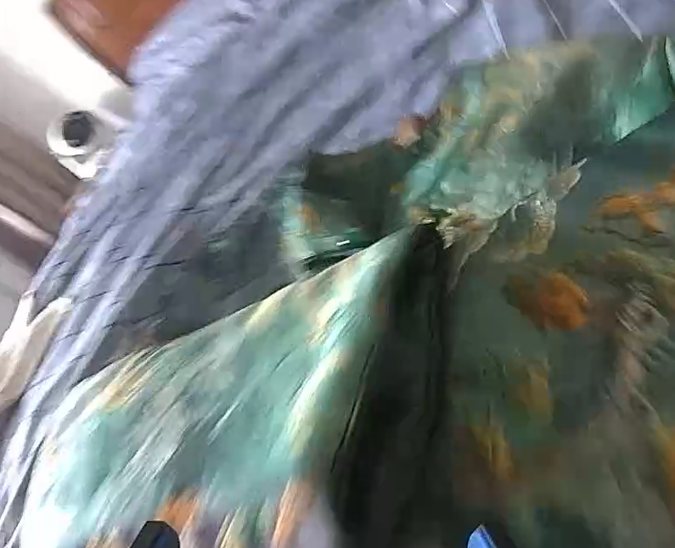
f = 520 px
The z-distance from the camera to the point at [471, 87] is 29.4cm.
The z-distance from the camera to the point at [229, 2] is 127.1cm.
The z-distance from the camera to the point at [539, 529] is 11.6cm.
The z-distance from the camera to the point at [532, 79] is 25.9cm.
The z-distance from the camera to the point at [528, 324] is 15.9cm.
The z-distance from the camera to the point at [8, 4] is 163.3cm.
